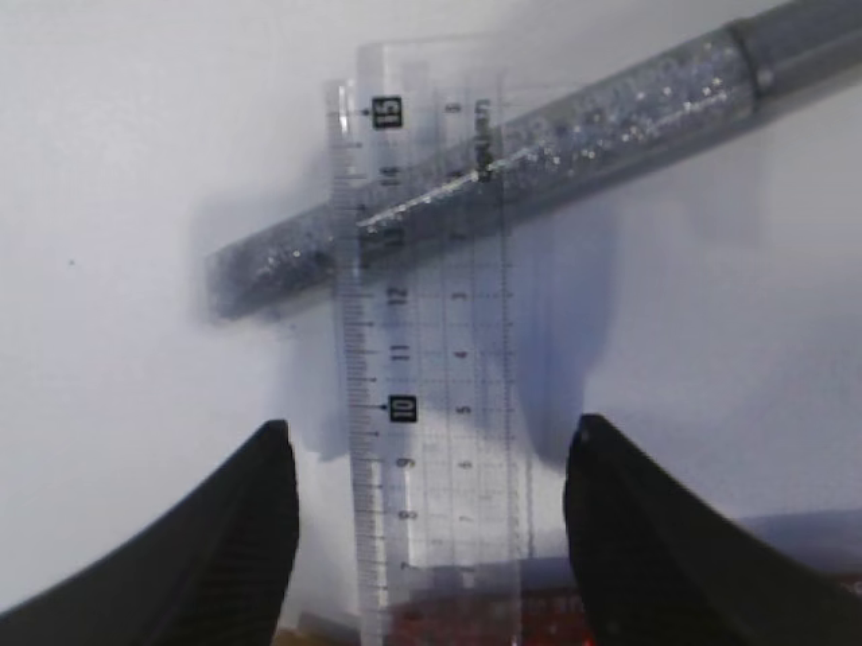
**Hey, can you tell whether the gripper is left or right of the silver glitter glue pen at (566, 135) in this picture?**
left

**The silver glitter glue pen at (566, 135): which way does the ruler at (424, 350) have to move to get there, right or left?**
right

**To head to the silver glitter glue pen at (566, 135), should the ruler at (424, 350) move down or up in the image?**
up

